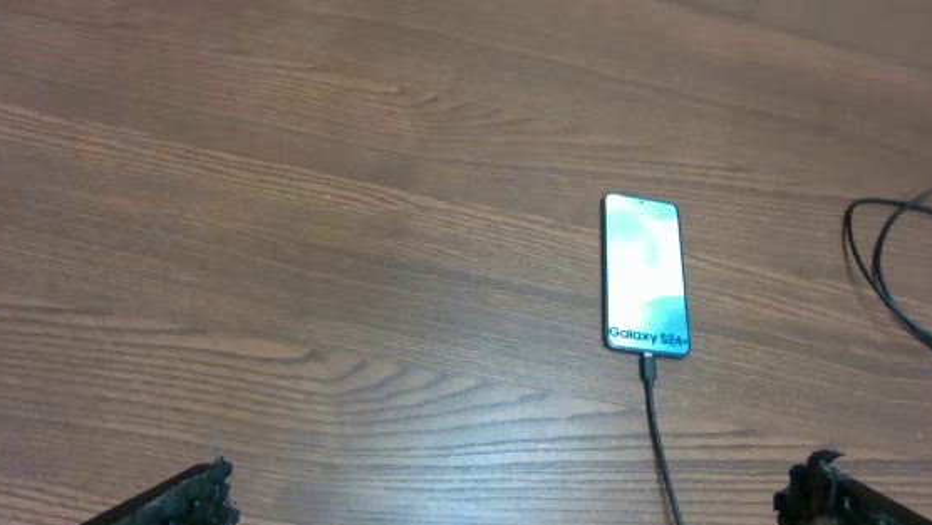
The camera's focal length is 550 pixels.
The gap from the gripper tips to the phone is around 41 cm.
